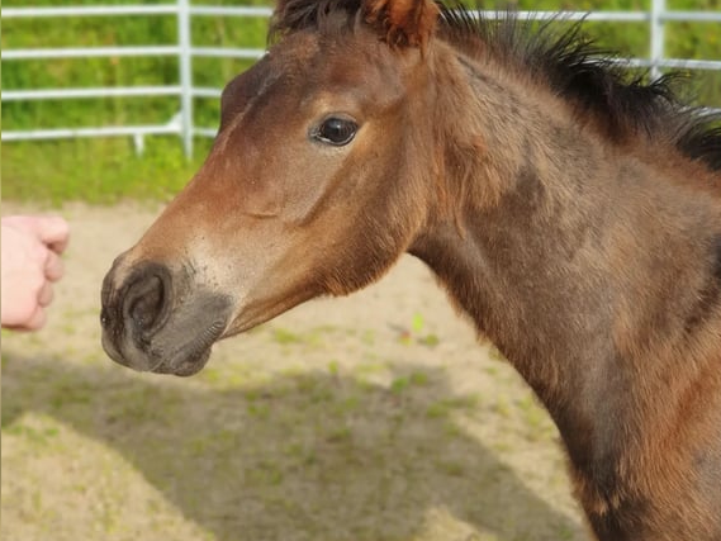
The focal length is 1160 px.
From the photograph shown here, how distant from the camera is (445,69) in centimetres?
233

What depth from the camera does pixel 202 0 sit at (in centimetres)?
1084

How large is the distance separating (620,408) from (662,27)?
6925 mm

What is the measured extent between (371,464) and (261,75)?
286 centimetres

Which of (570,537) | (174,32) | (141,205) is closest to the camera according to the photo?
(570,537)

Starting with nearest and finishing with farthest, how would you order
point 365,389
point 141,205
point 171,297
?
point 171,297
point 365,389
point 141,205

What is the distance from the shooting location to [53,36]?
34.8 ft

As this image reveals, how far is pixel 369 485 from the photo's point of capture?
4652mm

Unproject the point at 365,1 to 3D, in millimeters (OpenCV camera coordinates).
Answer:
(10, -532, 2280)

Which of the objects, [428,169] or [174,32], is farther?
[174,32]

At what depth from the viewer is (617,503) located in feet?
7.35

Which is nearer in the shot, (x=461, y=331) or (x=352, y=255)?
(x=352, y=255)

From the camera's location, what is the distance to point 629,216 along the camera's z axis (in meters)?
2.30

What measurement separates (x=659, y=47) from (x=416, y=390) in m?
4.24

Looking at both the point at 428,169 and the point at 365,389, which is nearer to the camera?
the point at 428,169

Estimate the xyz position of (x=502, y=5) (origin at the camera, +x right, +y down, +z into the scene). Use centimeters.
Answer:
(32, -59, 258)

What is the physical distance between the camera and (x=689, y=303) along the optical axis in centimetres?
224

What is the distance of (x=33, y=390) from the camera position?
5657 millimetres

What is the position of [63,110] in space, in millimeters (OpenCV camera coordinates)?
(-2644, -1424, 10287)

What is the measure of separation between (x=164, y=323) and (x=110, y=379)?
3814mm

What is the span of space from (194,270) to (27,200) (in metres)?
6.69

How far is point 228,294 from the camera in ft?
7.10

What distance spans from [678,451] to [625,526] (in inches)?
7.5
